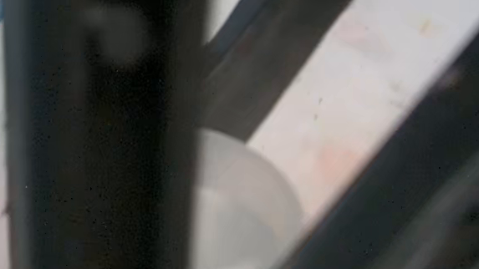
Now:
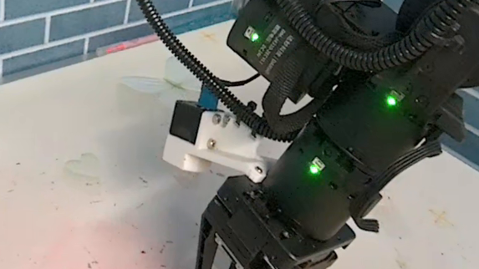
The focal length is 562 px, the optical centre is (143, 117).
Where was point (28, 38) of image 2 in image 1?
out of view
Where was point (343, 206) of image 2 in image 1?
moved
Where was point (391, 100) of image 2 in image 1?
moved
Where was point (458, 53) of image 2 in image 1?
moved
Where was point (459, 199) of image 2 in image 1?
[440, 3]
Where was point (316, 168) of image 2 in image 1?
moved
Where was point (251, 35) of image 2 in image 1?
moved
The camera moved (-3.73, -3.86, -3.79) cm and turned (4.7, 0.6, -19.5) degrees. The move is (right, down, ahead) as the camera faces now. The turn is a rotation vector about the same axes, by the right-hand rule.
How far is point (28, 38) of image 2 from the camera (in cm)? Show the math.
In image 1: out of view, so can't triangulate
Depth ≈ 66.6 cm
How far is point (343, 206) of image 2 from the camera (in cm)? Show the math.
In image 1: it moved, so can't triangulate
Depth ≈ 33.7 cm
